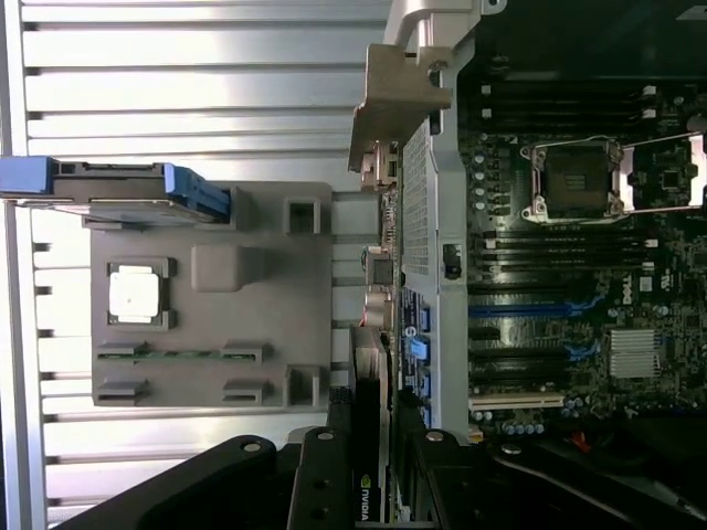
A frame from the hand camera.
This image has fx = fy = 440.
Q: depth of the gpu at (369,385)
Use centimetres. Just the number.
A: 14
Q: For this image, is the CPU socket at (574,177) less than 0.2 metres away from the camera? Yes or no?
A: No
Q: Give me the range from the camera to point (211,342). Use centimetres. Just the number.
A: 40
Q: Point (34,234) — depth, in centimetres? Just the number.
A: 40
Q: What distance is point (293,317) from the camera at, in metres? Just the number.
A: 0.40
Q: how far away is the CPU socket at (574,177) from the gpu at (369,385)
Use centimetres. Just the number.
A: 34
